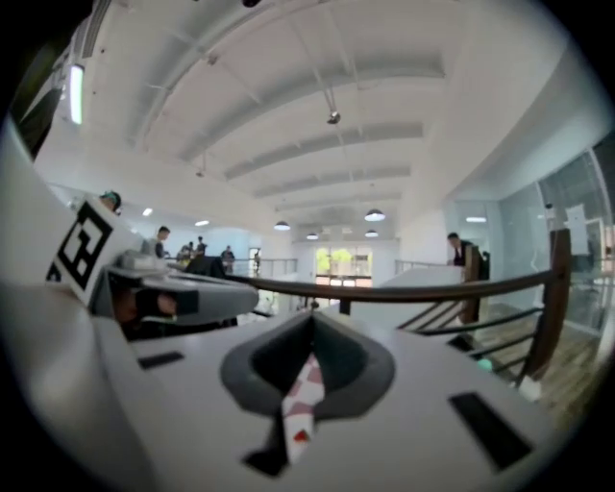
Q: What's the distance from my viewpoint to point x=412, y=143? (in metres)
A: ~2.573 metres
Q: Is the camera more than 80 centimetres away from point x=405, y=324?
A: Yes
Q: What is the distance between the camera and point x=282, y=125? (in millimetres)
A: ~2534 millimetres
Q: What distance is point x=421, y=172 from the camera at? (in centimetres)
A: ~285.2 centimetres
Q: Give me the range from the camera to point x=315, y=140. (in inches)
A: ~119.4 inches
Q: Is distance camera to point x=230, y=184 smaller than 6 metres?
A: Yes
